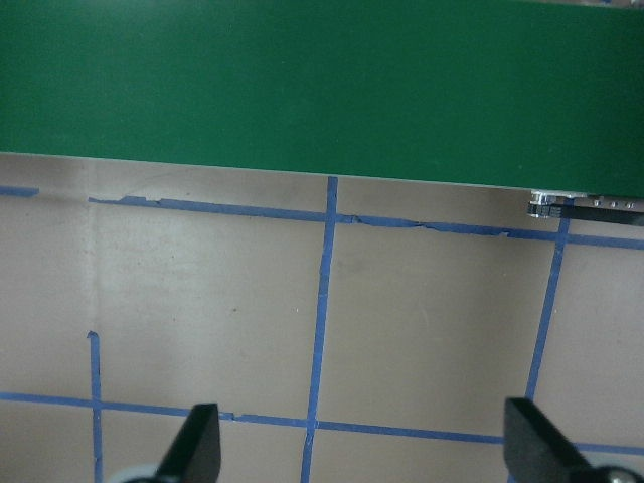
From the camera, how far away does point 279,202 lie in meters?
0.478

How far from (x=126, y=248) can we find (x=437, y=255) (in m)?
0.327

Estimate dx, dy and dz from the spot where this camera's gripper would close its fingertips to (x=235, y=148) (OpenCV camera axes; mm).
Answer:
(-86, -138, 233)

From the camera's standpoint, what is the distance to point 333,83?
382 millimetres

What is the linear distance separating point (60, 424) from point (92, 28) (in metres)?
0.437

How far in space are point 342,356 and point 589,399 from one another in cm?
28.0

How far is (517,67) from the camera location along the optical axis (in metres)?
0.376

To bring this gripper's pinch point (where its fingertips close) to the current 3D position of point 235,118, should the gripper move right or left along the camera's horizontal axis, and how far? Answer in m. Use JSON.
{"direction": "left", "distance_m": 0.085}

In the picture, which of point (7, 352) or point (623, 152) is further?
point (7, 352)

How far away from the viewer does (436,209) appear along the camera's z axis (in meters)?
0.475

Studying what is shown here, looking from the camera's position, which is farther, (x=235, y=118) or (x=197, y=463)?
(x=235, y=118)

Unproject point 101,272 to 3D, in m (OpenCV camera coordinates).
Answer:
(-0.238, 0.031, 0.500)

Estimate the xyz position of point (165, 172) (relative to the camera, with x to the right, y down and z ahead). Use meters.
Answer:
(-0.160, -0.072, 0.474)

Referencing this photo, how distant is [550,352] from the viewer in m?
0.507

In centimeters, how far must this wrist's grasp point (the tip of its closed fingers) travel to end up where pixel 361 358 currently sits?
36.3

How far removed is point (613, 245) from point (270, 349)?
1.235 feet

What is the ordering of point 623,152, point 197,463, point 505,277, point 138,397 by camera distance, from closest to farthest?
point 197,463 → point 623,152 → point 505,277 → point 138,397

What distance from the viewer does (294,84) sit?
1.255ft

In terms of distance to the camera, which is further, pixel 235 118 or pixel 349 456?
pixel 349 456

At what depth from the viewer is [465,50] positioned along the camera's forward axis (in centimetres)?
37.4

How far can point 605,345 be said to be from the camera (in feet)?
1.651

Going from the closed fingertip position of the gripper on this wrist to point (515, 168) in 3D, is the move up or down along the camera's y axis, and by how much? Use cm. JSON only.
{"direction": "up", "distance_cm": 12.0}

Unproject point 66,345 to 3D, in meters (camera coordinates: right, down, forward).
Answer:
(-0.286, 0.114, 0.520)

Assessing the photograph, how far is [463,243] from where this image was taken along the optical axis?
1.582ft

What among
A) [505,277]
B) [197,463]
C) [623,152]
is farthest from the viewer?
[505,277]

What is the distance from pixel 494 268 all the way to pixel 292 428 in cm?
28.9

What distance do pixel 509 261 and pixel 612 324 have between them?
0.135 m
